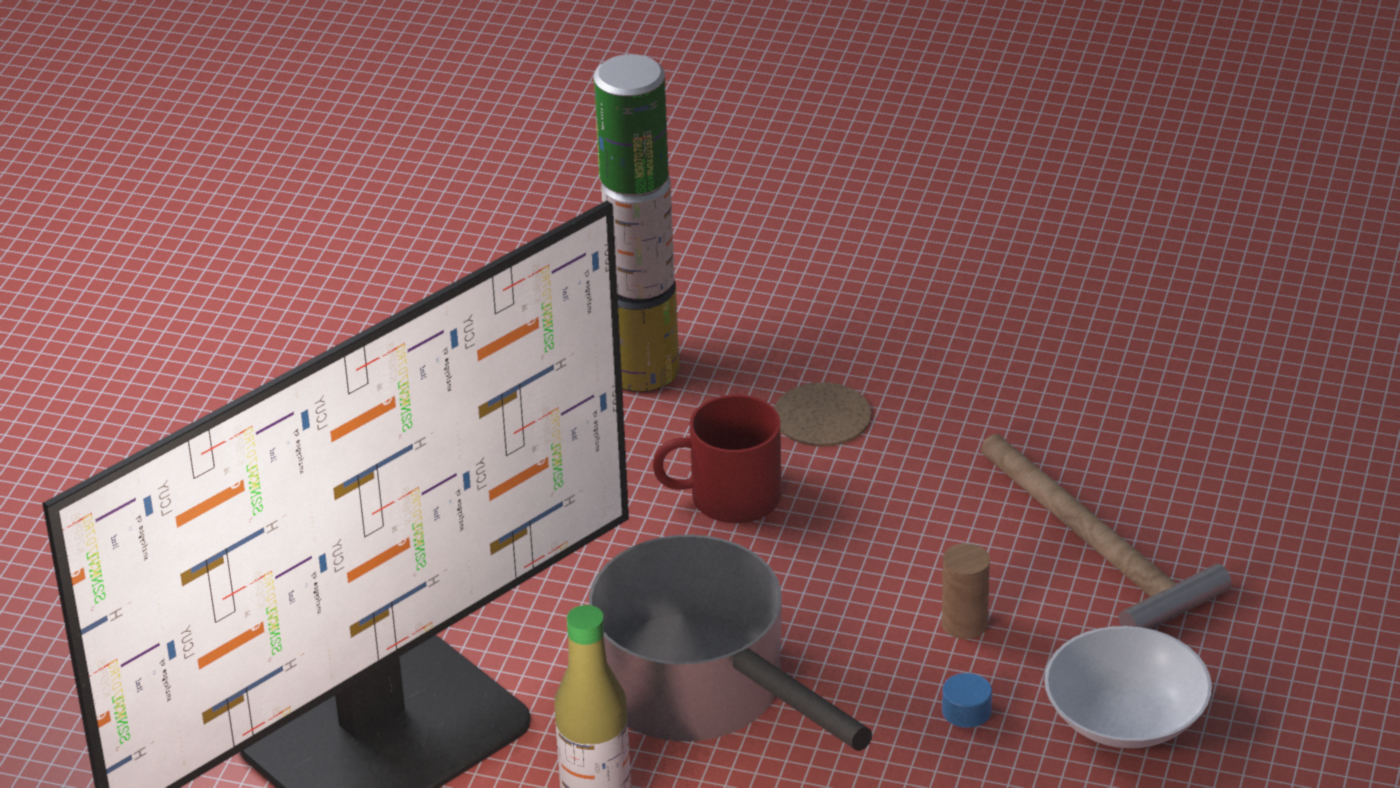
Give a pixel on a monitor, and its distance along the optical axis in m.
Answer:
(350, 537), 3.016 m

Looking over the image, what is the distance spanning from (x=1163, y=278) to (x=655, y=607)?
717 mm

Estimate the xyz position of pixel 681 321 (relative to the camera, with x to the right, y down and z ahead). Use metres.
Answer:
(-0.019, -0.073, 3.634)

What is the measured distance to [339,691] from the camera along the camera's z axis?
3.101m

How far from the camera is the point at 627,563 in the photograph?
322.6cm

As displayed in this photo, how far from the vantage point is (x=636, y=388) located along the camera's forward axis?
353.9 centimetres

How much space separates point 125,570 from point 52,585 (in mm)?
521

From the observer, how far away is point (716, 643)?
3.256 meters

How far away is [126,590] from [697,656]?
598mm

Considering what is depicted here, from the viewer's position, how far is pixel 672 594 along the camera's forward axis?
3.272 metres

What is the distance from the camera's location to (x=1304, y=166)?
150.18 inches

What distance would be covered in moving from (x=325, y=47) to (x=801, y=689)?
4.209 feet

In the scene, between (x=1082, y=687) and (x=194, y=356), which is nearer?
(x=1082, y=687)

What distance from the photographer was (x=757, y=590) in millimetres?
3230

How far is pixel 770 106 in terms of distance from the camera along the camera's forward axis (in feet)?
12.888

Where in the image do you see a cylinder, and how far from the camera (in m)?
(965, 590), 3.220 m

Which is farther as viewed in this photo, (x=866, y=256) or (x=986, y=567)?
(x=866, y=256)

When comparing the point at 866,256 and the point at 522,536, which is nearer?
the point at 522,536

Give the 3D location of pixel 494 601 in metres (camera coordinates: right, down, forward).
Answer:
(-0.189, 0.191, 3.314)
